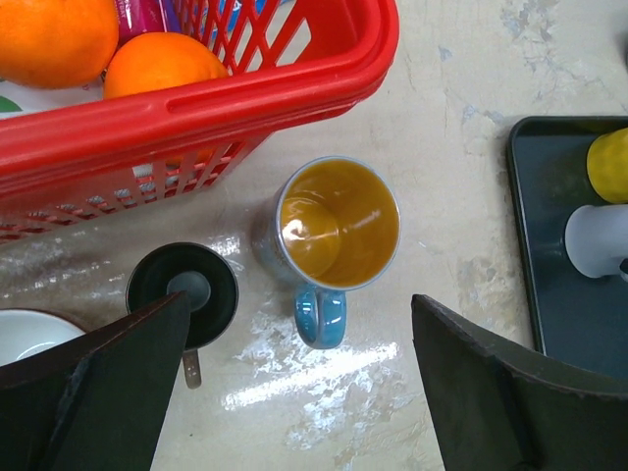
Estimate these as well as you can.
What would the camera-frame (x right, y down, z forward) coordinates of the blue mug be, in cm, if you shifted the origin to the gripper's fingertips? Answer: (1.4, -2.7, 20.0)
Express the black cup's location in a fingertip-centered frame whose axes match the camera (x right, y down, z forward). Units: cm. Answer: (-9.6, -0.2, 14.9)
